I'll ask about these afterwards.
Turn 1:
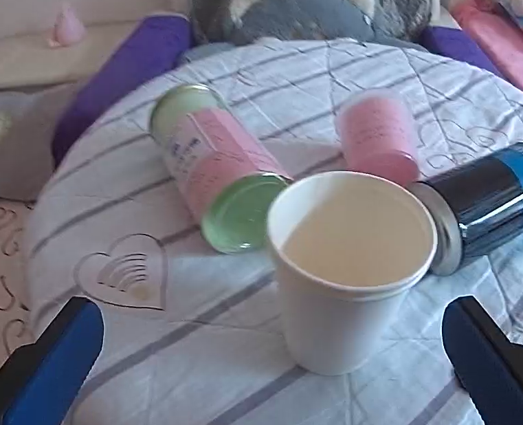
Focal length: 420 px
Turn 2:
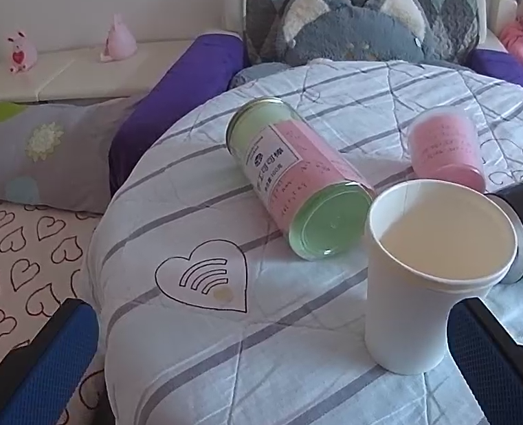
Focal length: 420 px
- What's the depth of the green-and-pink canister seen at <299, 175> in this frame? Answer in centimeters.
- 26.9 cm
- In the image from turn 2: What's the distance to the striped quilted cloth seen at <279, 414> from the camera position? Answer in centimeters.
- 20.8 cm
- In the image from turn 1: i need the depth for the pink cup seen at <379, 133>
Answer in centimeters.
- 29.6 cm
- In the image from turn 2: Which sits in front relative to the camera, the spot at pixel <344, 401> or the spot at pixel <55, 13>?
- The spot at pixel <344, 401>
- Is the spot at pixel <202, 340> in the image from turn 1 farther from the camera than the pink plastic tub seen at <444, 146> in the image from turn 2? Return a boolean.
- False
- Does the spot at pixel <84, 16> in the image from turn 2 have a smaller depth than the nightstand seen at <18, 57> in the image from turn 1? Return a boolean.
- False
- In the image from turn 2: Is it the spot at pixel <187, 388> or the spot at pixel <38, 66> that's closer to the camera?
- The spot at pixel <187, 388>
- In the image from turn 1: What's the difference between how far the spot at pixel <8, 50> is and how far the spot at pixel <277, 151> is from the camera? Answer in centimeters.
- 87.4 cm
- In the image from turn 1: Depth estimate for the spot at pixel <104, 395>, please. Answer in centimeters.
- 21.2 cm
